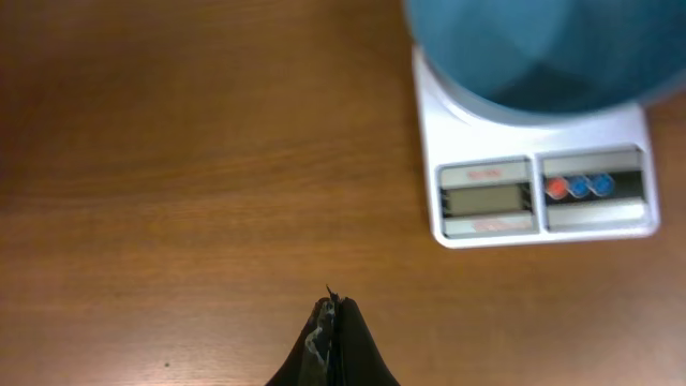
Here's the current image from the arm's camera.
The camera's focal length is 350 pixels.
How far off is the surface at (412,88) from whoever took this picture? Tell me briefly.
Roughly 30.3 cm.

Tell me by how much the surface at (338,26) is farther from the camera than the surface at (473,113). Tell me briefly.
It's 8.0 cm deeper.

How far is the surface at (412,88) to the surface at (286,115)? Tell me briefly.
Around 11.6 cm, point to point.

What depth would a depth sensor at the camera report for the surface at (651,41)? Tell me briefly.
Roughly 21.5 cm.

